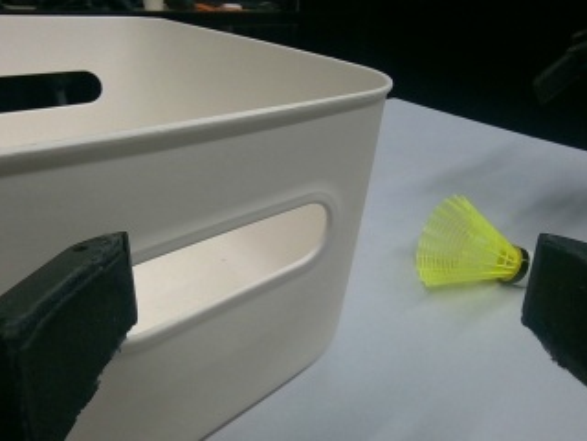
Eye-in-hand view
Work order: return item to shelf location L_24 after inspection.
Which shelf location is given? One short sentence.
The shelf location is L_24.

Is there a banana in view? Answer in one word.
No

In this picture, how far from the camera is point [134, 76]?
0.317m.

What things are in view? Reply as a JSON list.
["white plastic bin", "yellow shuttlecock", "white table surface", "black gripper fingers"]

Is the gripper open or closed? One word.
Open

